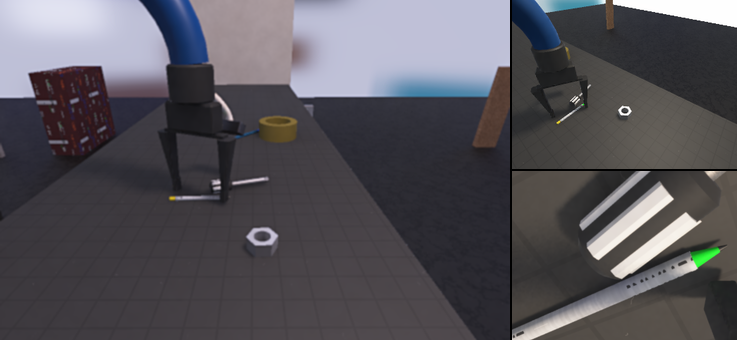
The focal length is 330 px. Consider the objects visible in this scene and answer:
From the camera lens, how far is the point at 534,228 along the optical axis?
0.115 meters

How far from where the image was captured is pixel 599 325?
147 millimetres

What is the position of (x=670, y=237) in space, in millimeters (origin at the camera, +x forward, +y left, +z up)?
(94, -13, 5)

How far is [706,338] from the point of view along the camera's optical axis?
0.156 metres

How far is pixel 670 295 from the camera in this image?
0.139 m

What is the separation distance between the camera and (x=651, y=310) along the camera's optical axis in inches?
5.63

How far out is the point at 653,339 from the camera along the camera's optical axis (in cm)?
15.4

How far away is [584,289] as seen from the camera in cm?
13.4

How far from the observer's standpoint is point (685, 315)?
14.7 cm

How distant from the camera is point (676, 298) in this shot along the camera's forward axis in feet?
0.459

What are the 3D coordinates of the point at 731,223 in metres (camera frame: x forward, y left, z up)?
(0.120, -0.038, 0.011)

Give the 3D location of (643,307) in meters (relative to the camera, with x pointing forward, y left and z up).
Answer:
(0.142, -0.008, -0.022)

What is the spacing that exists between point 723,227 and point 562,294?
67mm
